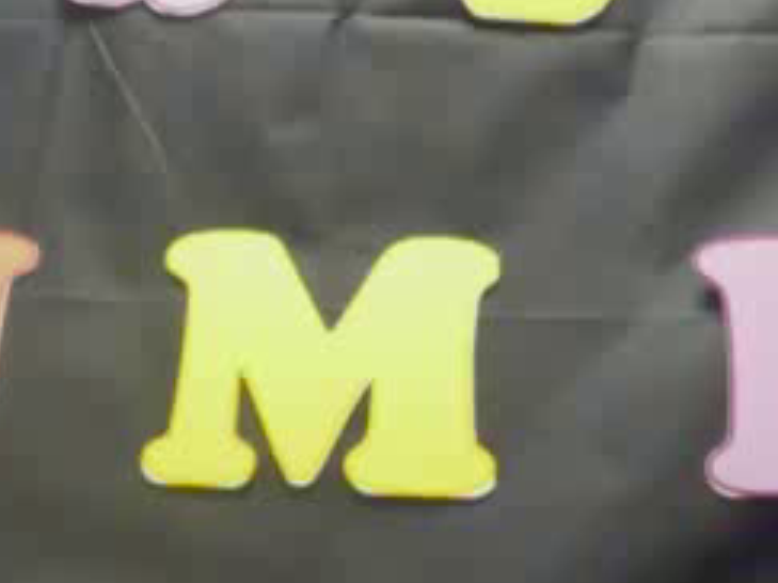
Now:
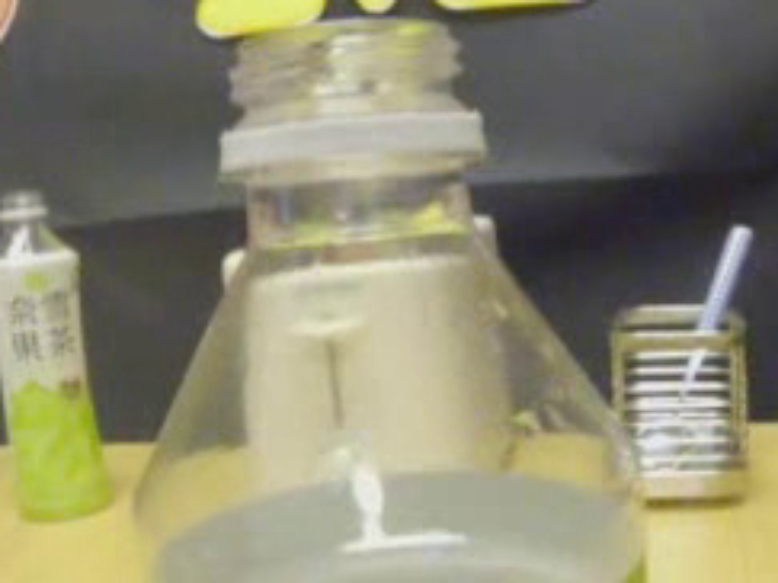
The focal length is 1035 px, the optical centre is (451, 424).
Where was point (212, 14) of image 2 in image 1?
[155, 461]
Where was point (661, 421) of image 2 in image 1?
out of view
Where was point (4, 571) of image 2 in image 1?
out of view
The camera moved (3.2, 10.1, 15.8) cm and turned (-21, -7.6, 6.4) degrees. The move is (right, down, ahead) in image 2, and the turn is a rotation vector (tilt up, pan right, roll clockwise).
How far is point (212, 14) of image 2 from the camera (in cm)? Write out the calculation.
In image 1: (155, 461)
Lens distortion: too large to triangulate
Estimated depth ≈ 77.7 cm
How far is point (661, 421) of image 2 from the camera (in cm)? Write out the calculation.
In image 1: out of view, so can't triangulate
Estimated depth ≈ 55.0 cm
